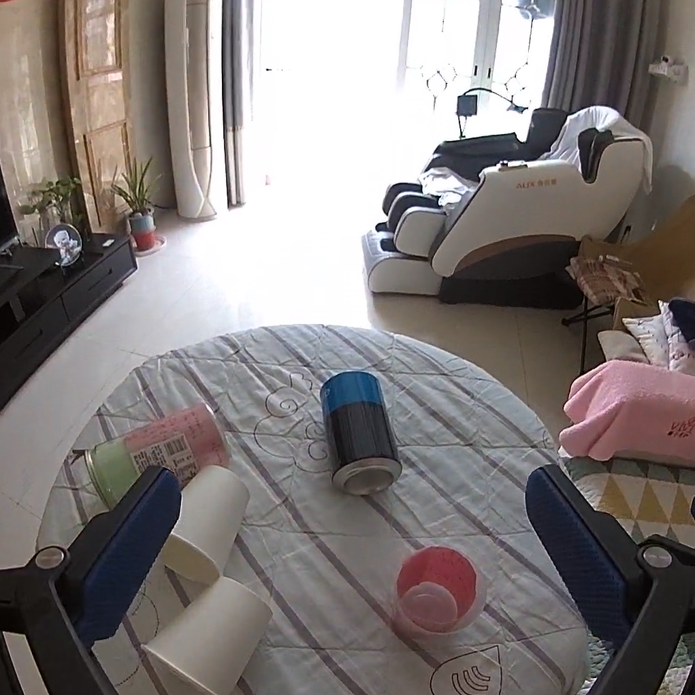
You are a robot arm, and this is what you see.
I'd like to know the distance between the blue-and-black can near 361,441 and the pink towel near 622,408. Answer: The straight-line distance between the blue-and-black can near 361,441 and the pink towel near 622,408 is 651 millimeters.
Teleop here, how wide is the blue-and-black can so I can set the jaws? Answer: To fit around the blue-and-black can, the fingers should spread 60 millimeters.
How long is the blue-and-black can please? Answer: From one end to the other, the blue-and-black can is roughly 121 millimeters.
